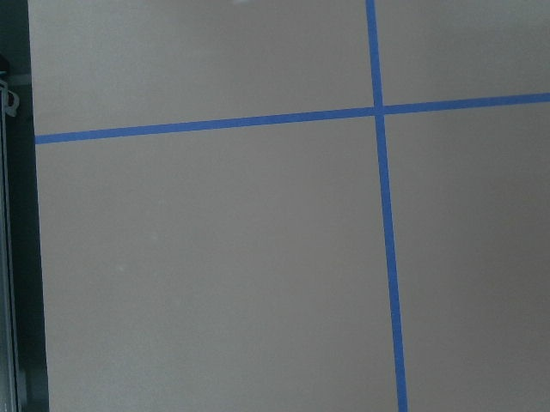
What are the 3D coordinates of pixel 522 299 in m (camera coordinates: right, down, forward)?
(0.267, 0.098, 0.430)

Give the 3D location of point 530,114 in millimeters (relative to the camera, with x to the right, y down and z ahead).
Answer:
(279, -103, 435)

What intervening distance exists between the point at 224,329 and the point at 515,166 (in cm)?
36.5

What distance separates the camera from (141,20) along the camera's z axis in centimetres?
46.0

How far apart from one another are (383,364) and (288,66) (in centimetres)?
34.6

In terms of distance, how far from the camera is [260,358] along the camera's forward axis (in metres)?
0.441

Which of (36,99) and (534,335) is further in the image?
(36,99)

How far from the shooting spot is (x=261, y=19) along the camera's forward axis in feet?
1.487

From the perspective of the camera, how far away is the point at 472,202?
435mm

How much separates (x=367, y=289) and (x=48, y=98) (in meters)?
0.422

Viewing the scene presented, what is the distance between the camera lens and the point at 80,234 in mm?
453

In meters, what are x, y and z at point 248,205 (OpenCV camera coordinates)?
(-0.030, -0.003, 0.447)

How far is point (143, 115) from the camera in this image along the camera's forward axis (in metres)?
0.456

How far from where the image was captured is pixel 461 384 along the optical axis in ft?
1.411

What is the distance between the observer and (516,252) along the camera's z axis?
43.1 centimetres

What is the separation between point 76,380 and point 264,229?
0.891ft

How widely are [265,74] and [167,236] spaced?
21.4cm

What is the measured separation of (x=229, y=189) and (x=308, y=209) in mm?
91

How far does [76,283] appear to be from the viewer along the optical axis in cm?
45.2
